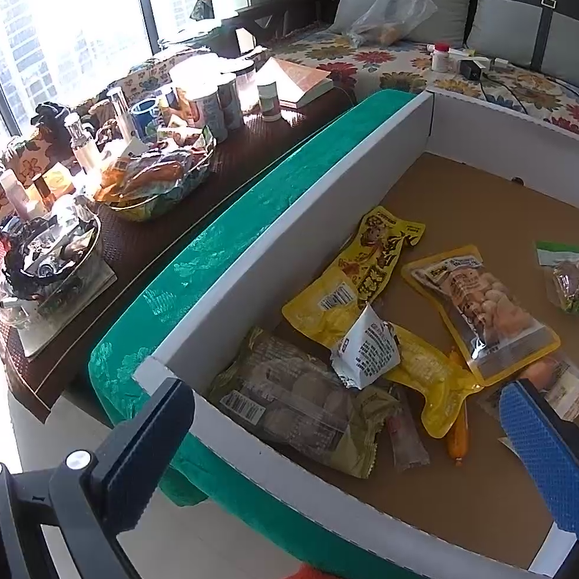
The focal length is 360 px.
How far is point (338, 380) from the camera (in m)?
0.241
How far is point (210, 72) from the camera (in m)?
0.679
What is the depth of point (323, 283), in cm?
31.0
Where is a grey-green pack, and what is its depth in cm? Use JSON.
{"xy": [281, 396], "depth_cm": 24.0}
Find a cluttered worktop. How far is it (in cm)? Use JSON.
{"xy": [246, 149], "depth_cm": 68.3}
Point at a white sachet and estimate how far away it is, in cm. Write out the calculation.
Position in the image: (367, 349)
Edges: (338, 375), (388, 329)
Apparent size = sqrt((388 - 338)^2 + (375 - 329)^2) = 68 px
Actual size ≈ 4.8 cm
Depth = focal length * actual size / apparent size = 360 * 4.8 / 68 = 25.4 cm
